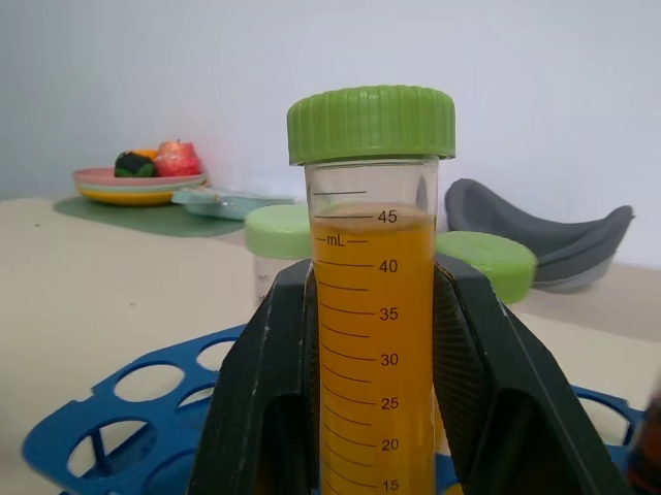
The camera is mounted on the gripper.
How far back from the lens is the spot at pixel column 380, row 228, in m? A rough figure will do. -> 0.07 m
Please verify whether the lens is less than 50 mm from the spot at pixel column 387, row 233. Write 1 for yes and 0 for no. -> 0
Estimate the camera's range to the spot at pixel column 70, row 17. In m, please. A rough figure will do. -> 0.77 m
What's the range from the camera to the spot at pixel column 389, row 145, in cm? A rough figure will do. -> 7 cm
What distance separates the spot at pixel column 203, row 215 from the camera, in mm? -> 559 mm
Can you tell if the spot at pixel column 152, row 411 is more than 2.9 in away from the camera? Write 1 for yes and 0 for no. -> 1
